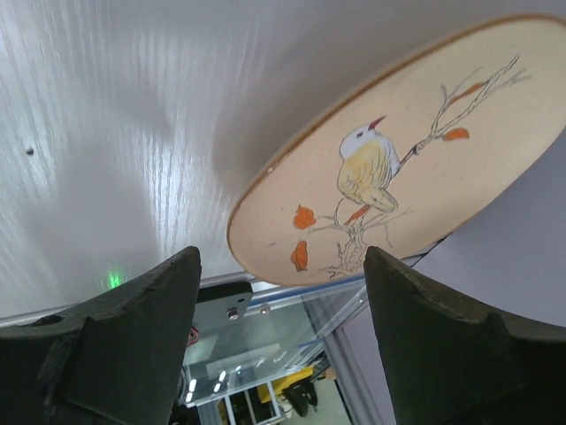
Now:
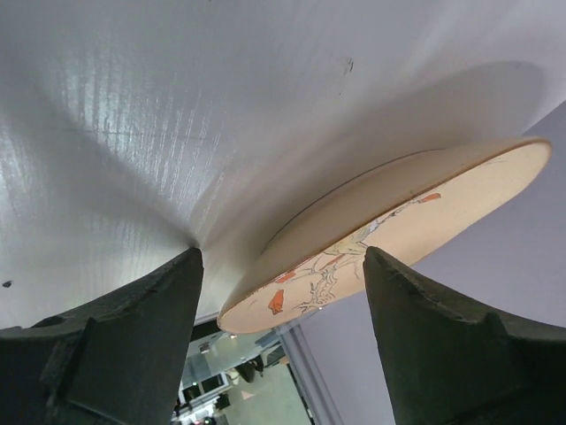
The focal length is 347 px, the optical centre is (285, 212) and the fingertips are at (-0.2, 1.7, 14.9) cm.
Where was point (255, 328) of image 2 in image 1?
[277, 279]
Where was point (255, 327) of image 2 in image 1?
[277, 278]
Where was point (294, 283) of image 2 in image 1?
[317, 236]
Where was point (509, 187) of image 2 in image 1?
[550, 122]
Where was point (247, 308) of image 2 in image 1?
[264, 249]
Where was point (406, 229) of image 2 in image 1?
[437, 180]
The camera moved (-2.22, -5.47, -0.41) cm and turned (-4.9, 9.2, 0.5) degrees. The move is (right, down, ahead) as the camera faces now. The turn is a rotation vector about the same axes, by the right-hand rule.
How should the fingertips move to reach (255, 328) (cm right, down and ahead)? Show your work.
In image 1: (277, 279)
Lens distortion: small
Without the rotation = (277, 279) rotated by (4.9, -9.2, -0.5) degrees = (221, 250)
Disparity in y = 250 − 328 = -78 px
Pixels from centre = 250 − 212 = 38 px
Depth = (focal length × move down − pixels from centre × move ahead) ÷ disparity = (347 × (-5.47) − 38 × (-0.41)) ÷ (-78) = (-1898.09 − (-15.58)) ÷ (-78) = -1882.51 ÷ (-78) = 24.1 cm
Right of the camera = (x − centre x) × depth ÷ focal length = (255 − 285) × 24.1 ÷ 347 = -2.1 cm
Down from the camera = (y − centre y) × depth ÷ focal length = (328 − 212) × 24.1 ÷ 347 = 8.1 cm
Offset = (right, down, depth) − fingertips = (-2.1, 8.1, 24.1) − (-0.2, 1.7, 14.9) = (-1.9, 6.4, 9.2) cm
If I closed now, would that point be between the fingertips? no
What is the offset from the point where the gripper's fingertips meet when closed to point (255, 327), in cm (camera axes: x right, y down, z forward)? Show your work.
In image 1: (277, 278)
Lens distortion: small
Without the rotation = (277, 278) rotated by (4.9, -9.2, -0.5) degrees = (221, 249)
Disparity in y = 249 − 327 = -78 px
Pixels from centre = 249 − 212 = 37 px
Depth = (focal length × move down − pixels from centre × move ahead) ÷ disparity = (347 × (-5.47) − 37 × (-0.41)) ÷ (-78) = (-1898.09 − (-15.17)) ÷ (-78) = -1882.92 ÷ (-78) = 24.1 cm
Right of the camera = (x − centre x) × depth ÷ focal length = (255 − 285) × 24.1 ÷ 347 = -2.1 cm
Down from the camera = (y − centre y) × depth ÷ focal length = (327 − 212) × 24.1 ÷ 347 = 8.0 cm
Offset = (right, down, depth) − fingertips = (-2.1, 8.0, 24.1) − (-0.2, 1.7, 14.9) = (-1.9, 6.3, 9.2) cm
If I closed now, would that point be between the fingertips? no
